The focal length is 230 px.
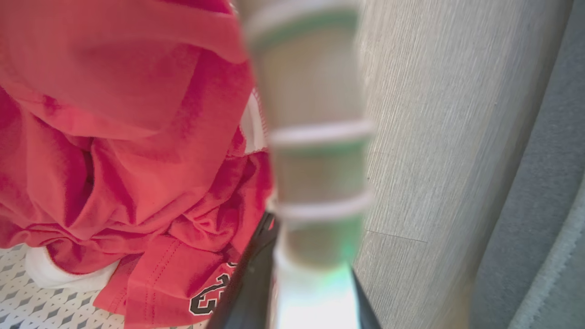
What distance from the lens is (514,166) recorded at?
0.209 meters

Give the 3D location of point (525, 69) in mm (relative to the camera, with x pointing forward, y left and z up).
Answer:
(195, -210, 84)

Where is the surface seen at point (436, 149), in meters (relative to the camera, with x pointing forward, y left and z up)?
(0.216, -0.139, 0.014)

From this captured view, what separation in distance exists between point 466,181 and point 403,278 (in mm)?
120

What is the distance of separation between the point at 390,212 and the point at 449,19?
187 millimetres

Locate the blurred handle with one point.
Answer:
[315, 159]

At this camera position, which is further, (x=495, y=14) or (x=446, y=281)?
(x=446, y=281)

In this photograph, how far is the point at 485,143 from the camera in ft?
0.686

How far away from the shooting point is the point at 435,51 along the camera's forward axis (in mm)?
203

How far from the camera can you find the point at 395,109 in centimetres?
21.5

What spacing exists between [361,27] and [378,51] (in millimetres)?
28

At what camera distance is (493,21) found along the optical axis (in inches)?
7.57

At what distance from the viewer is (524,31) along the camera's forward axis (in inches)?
7.47

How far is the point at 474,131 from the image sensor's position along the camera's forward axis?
0.209 meters

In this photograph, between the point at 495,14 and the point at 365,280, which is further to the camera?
the point at 365,280

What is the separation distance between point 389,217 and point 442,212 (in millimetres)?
51

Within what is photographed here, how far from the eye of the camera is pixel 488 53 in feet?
0.646
